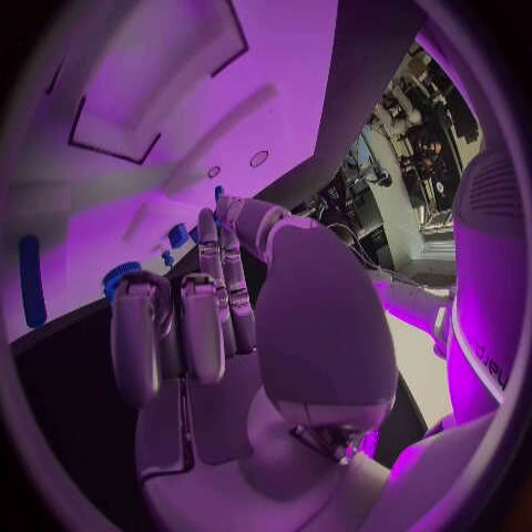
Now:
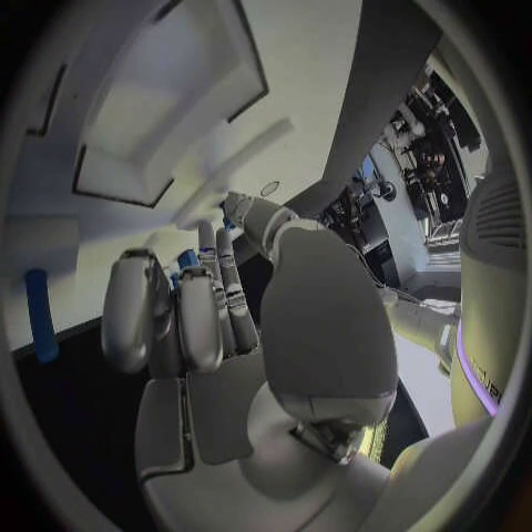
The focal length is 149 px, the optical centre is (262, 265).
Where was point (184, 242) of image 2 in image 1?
[175, 214]
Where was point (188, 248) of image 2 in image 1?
[180, 222]
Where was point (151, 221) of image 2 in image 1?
[141, 189]
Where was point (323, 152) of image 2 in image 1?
[312, 124]
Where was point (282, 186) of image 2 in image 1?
[271, 158]
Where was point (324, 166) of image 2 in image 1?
[314, 143]
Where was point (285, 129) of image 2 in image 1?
[271, 94]
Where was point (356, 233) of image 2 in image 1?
[351, 216]
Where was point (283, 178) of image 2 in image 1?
[272, 150]
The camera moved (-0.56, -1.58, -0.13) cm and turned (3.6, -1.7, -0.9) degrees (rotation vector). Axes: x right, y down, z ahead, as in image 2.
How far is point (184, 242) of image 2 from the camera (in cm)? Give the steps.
In image 1: (175, 214)
Lens distortion: too large to triangulate
Depth by eye ≈ 14.9 cm
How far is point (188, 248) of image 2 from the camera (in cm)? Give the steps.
In image 1: (180, 222)
Lens distortion: too large to triangulate
Depth by eye ≈ 16.7 cm
